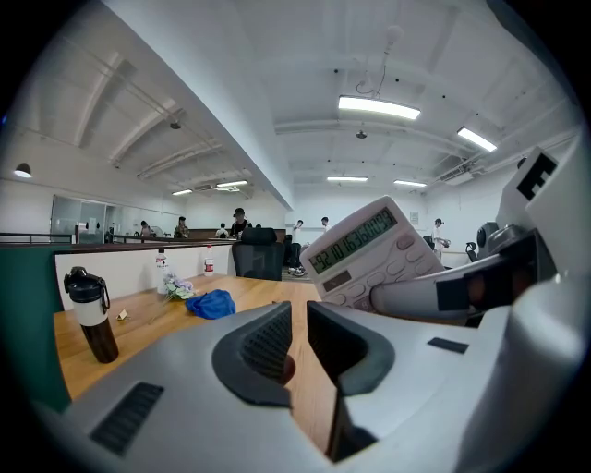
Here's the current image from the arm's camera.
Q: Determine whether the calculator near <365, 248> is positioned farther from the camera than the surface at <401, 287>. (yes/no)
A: yes
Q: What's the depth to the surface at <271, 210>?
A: 5.11 metres
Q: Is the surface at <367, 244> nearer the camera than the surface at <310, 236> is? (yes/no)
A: yes
